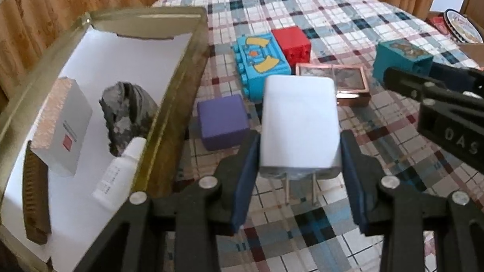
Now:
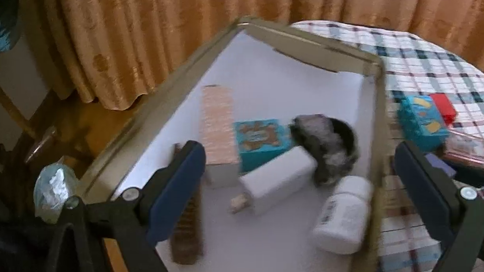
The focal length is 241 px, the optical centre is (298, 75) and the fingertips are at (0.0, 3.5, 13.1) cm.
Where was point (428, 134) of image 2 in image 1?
[257, 74]
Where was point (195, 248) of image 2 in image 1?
[44, 228]
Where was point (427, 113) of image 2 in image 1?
[260, 51]
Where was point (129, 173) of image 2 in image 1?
[10, 176]
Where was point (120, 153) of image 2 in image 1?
[0, 158]
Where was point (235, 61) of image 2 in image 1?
[85, 55]
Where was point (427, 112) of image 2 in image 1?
[260, 50]
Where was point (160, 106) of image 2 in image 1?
[24, 108]
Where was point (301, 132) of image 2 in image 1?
[104, 104]
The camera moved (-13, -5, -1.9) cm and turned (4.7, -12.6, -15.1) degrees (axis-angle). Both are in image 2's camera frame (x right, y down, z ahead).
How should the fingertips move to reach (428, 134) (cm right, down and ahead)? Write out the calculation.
Match in image 1: (257, 74)
Lens distortion: too large to triangulate
Depth by eye ≈ 22.4 cm
Right of the camera ≈ 13.8 cm
Down from the camera ≈ 6.2 cm
Offset = (right, down, depth) − fingertips = (13.8, 6.2, 22.4) − (0.0, 3.5, 13.1) = (13.8, 2.7, 9.3) cm
Would closing now pinch that exact spot? no
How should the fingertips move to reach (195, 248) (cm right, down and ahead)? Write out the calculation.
Match in image 1: (44, 228)
Lens distortion: too large to triangulate
Depth by eye ≈ 12.0 cm
Right of the camera ≈ -6.9 cm
Down from the camera ≈ 11.7 cm
Offset = (right, down, depth) − fingertips = (-6.9, 11.7, 12.0) − (0.0, 3.5, 13.1) = (-6.9, 8.2, -1.1) cm
Would closing now pinch that exact spot? no
